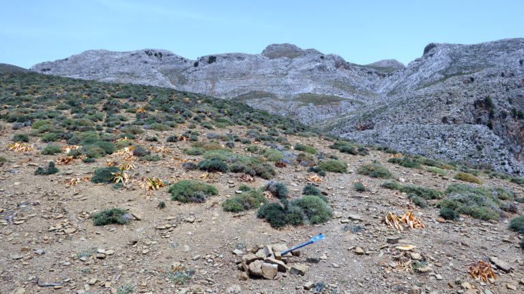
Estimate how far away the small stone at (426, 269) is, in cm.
712.5
